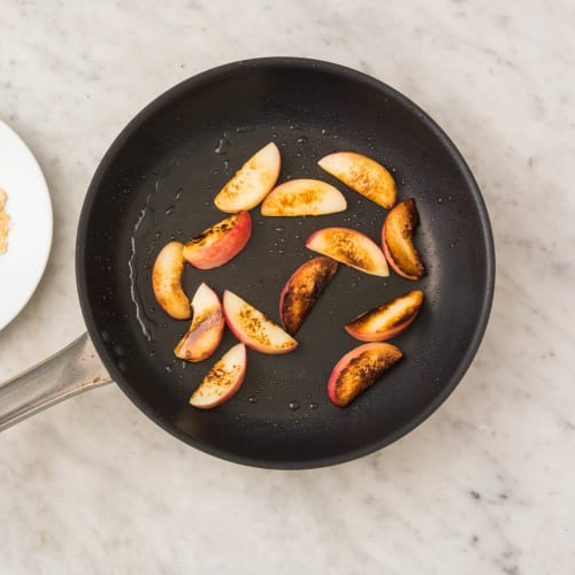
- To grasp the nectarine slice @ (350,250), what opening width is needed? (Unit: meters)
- 0.024 m
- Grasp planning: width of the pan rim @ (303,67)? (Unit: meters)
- 0.281 m
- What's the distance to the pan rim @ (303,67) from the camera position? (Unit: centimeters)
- 81.8 cm
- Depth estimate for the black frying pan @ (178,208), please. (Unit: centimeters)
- 85.6 cm
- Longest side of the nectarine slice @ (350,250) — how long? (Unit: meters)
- 0.056 m
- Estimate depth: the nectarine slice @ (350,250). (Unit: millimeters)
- 833 mm
